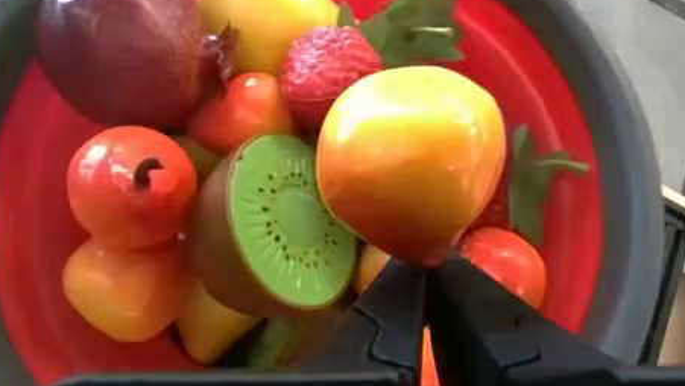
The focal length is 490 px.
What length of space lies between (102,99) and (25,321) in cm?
5.9

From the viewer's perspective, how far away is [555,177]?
0.155 m

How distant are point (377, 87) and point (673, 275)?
0.354 metres

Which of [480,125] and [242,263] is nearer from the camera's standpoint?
[480,125]

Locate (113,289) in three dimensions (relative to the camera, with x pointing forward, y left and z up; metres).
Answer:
(0.132, 0.059, -0.025)

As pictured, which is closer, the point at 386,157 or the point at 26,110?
the point at 386,157

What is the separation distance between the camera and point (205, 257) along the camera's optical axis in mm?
124

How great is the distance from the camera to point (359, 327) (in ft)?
0.223

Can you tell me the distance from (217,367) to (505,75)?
0.433 ft

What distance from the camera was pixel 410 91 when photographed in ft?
0.282

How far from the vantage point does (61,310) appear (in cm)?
13.5

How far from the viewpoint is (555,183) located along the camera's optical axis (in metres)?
0.155

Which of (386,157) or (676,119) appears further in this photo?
(676,119)

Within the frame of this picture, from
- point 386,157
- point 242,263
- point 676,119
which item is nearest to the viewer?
point 386,157

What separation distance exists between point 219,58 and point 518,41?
0.326ft

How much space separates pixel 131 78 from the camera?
13.4 cm

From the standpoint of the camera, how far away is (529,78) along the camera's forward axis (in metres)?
0.162

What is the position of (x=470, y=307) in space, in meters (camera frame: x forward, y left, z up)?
(0.073, -0.019, -0.017)

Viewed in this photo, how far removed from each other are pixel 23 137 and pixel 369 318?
127mm

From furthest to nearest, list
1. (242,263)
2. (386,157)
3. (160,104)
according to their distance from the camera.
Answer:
1. (160,104)
2. (242,263)
3. (386,157)

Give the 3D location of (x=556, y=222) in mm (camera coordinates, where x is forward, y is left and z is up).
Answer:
(151, -68, -9)

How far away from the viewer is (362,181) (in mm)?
85

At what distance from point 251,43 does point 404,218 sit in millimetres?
94
